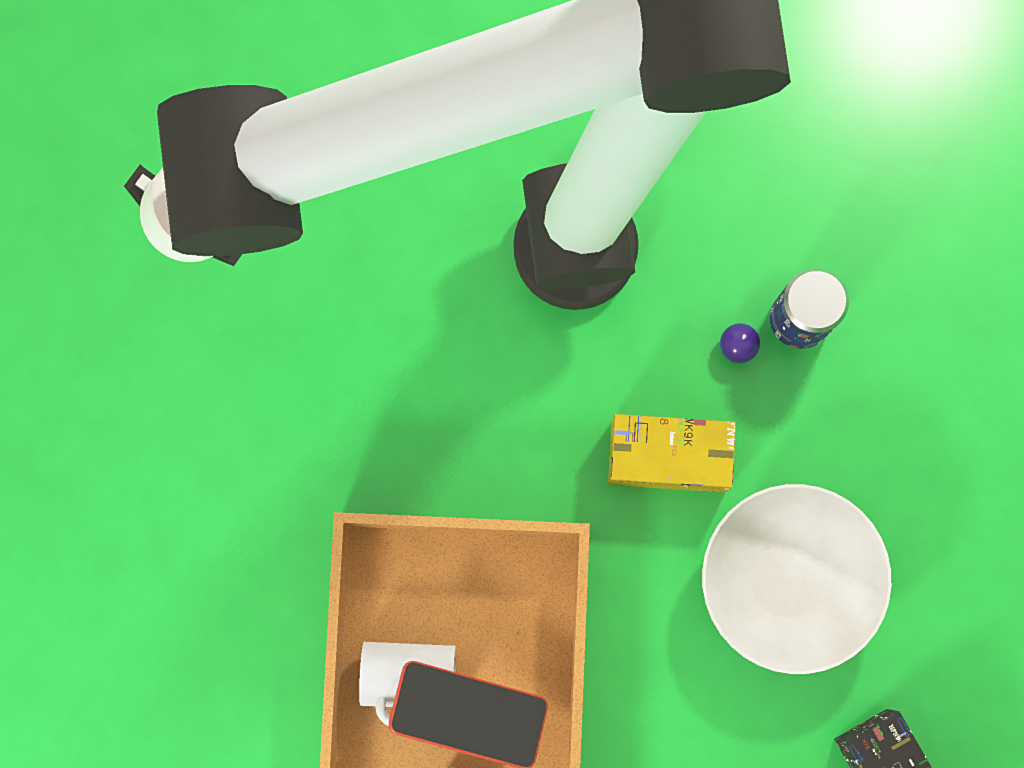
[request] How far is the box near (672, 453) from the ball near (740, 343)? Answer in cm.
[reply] 14 cm
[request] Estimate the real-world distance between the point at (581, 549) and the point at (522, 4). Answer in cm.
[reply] 60 cm
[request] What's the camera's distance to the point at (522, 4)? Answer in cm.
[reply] 218 cm
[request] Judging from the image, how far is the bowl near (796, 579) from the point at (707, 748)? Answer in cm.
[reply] 20 cm
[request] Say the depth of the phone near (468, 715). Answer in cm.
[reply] 201 cm
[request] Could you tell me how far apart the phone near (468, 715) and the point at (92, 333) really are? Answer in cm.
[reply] 57 cm
